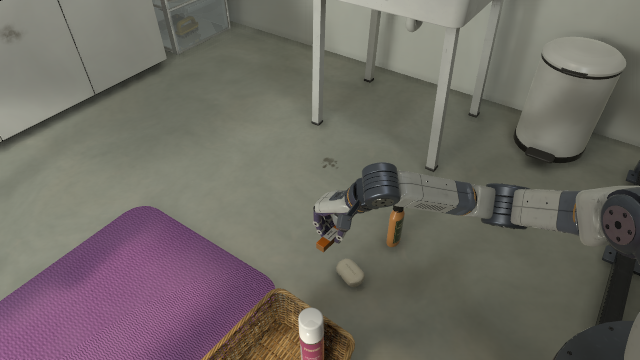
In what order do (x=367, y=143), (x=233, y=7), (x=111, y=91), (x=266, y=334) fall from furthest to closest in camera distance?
1. (x=233, y=7)
2. (x=111, y=91)
3. (x=367, y=143)
4. (x=266, y=334)

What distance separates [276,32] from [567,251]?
1783 mm

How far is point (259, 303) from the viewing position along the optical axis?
1059 mm

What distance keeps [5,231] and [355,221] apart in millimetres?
1094

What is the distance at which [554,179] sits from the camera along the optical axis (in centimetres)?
155.9

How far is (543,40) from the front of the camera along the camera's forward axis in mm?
1677

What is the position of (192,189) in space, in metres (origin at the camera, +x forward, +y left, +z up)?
(1.541, 0.436, -0.032)

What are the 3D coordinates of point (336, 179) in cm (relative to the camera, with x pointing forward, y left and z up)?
(157.1, -5.7, 0.2)

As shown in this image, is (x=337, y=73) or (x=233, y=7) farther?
(x=233, y=7)

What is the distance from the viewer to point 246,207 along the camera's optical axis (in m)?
1.474

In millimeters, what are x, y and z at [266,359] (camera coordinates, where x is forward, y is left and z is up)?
(1083, 128, -431)

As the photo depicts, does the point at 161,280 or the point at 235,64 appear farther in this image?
the point at 235,64

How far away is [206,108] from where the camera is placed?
191.5 centimetres

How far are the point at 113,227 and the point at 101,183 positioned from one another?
24.1 centimetres

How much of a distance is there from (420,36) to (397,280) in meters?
1.165

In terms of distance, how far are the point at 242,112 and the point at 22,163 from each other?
83.2 centimetres

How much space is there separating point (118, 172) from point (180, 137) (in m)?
0.270

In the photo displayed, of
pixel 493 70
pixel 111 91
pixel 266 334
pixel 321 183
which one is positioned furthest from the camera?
pixel 111 91

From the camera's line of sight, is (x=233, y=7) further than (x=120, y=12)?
Yes

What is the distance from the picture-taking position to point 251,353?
109.4cm

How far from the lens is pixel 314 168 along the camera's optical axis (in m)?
1.616

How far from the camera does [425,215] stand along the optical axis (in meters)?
1.439

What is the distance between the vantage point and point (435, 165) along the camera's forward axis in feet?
5.203
